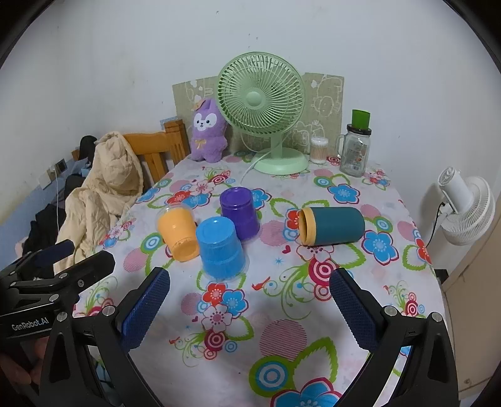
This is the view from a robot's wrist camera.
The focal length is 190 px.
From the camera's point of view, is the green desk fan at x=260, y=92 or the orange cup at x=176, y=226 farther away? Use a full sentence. Between the orange cup at x=176, y=226 and the green desk fan at x=260, y=92, the object deeper in the scene is the green desk fan.
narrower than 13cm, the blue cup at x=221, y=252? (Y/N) Y.
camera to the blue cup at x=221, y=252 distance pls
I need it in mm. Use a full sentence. From the viewpoint of this photo, the blue cup at x=221, y=252 is 244mm away.
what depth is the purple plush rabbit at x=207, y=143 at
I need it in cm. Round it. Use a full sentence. From where the picture was taken, the purple plush rabbit at x=207, y=143 is about 58cm away.
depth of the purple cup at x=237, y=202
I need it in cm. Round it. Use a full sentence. The range from the camera to the purple cup at x=237, y=202 is 29cm.
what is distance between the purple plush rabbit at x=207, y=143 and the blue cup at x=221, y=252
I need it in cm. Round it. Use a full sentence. Measured point to point, the purple plush rabbit at x=207, y=143 and the blue cup at x=221, y=252 are 45cm apart.
